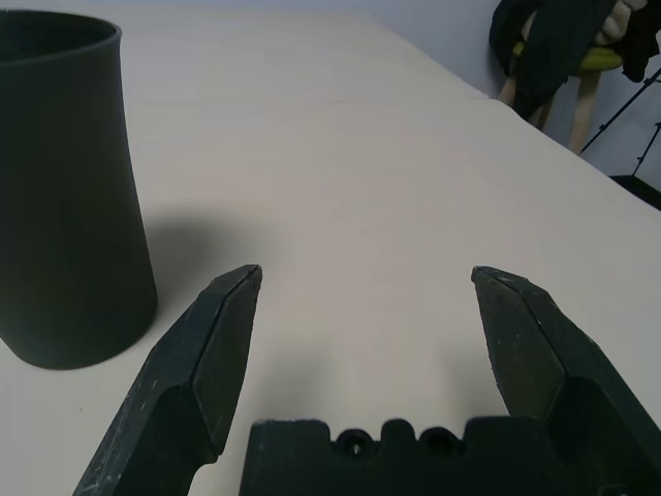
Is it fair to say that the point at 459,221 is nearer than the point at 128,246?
No

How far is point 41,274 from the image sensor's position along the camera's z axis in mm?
126

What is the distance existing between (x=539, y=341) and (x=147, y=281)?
5.80 inches

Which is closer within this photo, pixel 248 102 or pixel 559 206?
pixel 559 206

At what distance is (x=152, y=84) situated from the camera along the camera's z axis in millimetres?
439

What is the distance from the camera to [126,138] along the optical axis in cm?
13.9

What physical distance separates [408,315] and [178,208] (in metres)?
0.155

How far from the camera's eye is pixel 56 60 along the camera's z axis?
98 millimetres

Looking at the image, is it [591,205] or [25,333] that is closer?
[25,333]

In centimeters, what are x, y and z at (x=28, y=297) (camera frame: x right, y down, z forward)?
(-9.8, 1.7, 13.0)

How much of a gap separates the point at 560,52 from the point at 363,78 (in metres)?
0.907

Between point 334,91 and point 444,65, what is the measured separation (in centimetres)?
118.0

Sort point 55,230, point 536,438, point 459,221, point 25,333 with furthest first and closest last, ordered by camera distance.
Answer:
point 459,221
point 25,333
point 55,230
point 536,438

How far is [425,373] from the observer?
16.6cm

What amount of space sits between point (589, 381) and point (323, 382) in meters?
0.103

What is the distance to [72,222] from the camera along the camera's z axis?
124mm

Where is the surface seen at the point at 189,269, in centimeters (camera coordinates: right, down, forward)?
(-7.1, 1.2, 20.9)

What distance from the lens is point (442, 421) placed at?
0.491ft

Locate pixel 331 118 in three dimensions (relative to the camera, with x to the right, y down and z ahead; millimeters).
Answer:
(3, -123, 389)

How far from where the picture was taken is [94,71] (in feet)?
0.355

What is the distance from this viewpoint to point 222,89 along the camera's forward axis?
17.22 inches

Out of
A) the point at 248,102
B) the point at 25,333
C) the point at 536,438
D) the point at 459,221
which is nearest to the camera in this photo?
the point at 536,438

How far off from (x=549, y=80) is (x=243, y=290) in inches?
51.44
